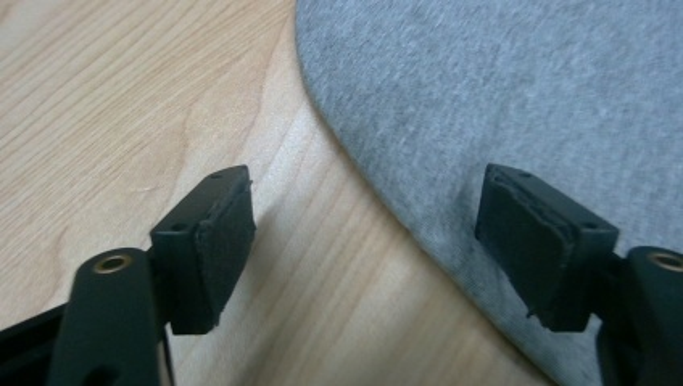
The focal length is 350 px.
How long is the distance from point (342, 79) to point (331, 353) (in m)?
0.09

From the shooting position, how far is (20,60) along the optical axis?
13.0 cm

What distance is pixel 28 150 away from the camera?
0.380 feet

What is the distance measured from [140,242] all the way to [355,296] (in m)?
0.07

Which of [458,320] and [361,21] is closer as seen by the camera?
[458,320]

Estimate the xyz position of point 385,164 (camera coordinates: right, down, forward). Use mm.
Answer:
(14, -9, 112)

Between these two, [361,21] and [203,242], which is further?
[361,21]

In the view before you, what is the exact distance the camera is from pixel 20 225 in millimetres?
106

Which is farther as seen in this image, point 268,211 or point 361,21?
point 361,21

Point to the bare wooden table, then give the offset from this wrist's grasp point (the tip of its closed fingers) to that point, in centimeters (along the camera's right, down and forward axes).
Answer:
(121, 97), offset (-8.9, -3.7, 1.3)

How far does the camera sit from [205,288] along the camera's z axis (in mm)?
67

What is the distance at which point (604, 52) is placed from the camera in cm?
13.0

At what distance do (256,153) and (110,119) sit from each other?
0.177 feet

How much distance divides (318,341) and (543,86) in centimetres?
11.5

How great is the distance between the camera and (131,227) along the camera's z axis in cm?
10.6

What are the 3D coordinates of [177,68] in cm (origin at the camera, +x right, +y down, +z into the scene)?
(-6.1, -4.7, 13.0)

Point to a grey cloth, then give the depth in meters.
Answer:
(516, 97), 0.121 meters

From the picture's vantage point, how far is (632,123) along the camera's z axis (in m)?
0.12

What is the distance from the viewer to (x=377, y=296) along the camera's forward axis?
10.0cm
